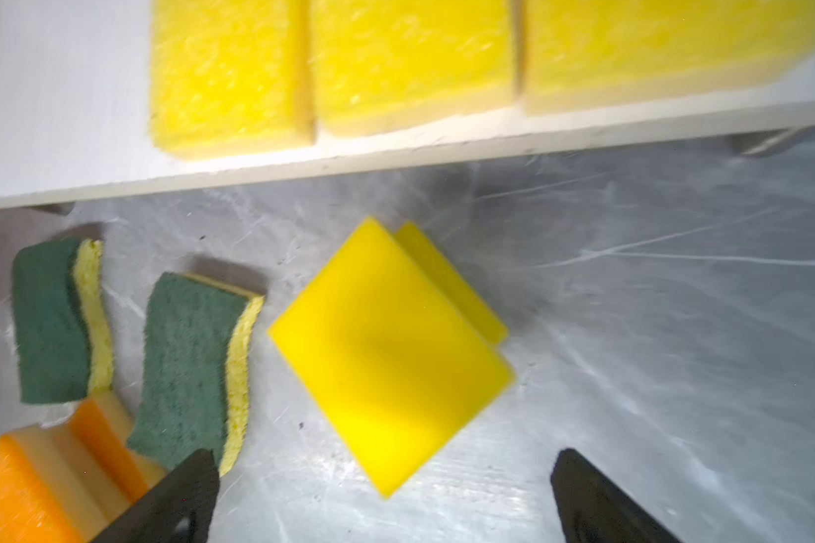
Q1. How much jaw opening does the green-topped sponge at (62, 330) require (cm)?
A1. 6.8 cm.

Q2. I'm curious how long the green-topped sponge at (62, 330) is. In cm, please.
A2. 10.9 cm.

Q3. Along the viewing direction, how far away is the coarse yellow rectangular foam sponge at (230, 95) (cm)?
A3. 12.9 cm.

